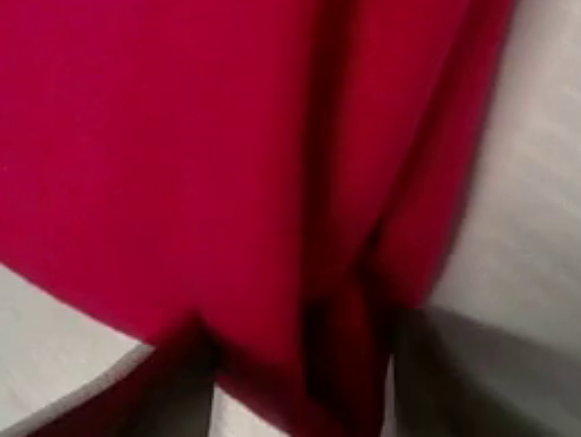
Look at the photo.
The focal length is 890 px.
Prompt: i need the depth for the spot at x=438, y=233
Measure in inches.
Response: 5.3 in.

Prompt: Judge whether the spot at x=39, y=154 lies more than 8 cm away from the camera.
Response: Yep.

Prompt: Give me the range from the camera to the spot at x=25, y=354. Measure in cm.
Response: 24.1 cm.

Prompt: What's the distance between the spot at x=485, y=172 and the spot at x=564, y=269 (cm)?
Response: 1.9 cm.

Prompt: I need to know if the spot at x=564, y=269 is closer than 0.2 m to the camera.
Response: Yep.

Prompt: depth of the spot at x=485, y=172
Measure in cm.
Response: 13.2 cm.

